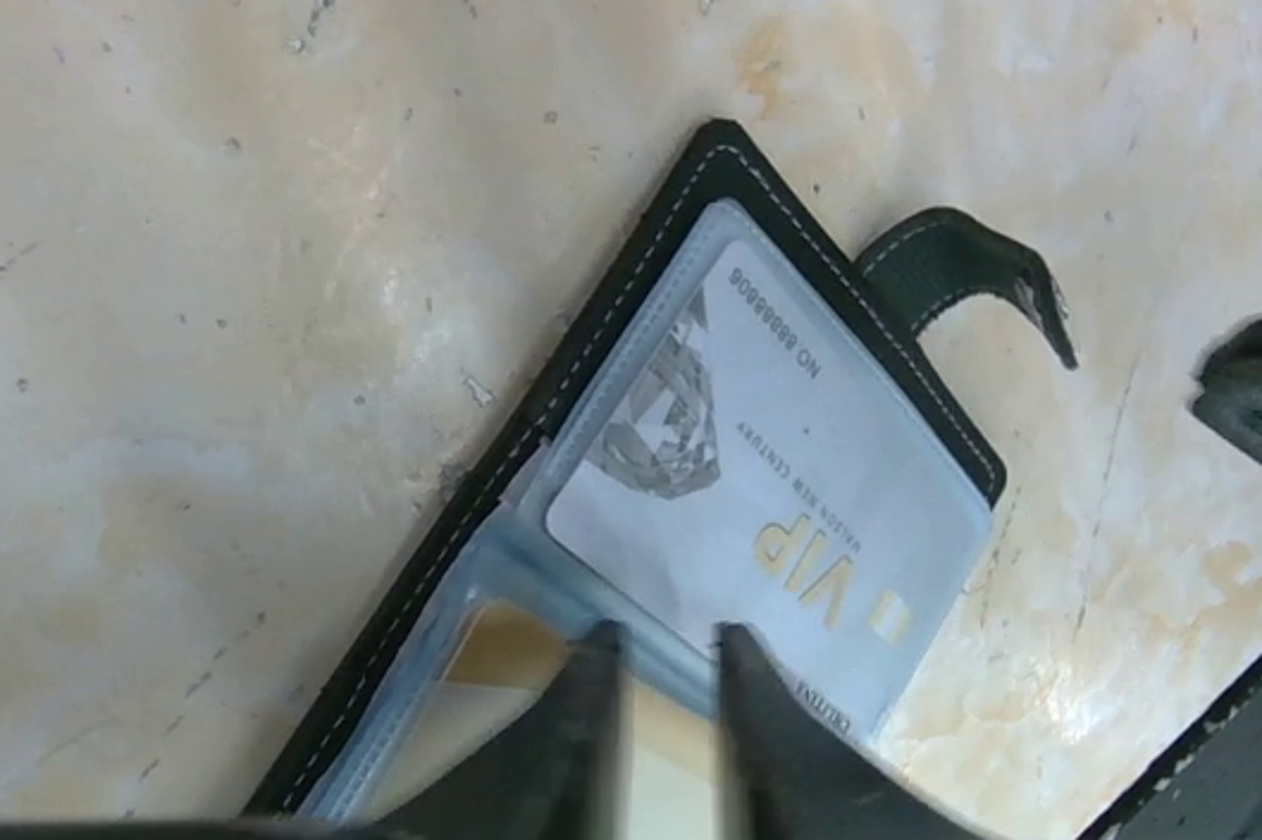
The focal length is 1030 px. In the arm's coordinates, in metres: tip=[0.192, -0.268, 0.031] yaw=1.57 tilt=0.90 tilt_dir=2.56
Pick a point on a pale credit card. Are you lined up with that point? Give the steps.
Pale credit card: pixel (766, 502)
Spot straight below the gripper: (590, 617)
Offset right in the picture ≈ 0.027 m
Offset up in the picture ≈ 0.018 m
Picture right, in the arm's axes = (cos(yaw), sin(yaw)) = (cos(1.57), sin(1.57)) = (0.001, 1.000)
Picture up, in the arm's axes = (-sin(yaw), cos(yaw)) = (-1.000, 0.001)
Move = offset right × picture right + offset up × picture up = 0.027 × (0.001, 1.000) + 0.018 × (-1.000, 0.001) = (-0.018, 0.027) m
Target = tip + move = (0.192, -0.268) + (-0.018, 0.027) = (0.174, -0.241) m
Length of the move = √((-0.018)² + 0.027²) = 0.032 m
Lined up (within 0.02 m)? 0.032 ≥ 0.02, so no
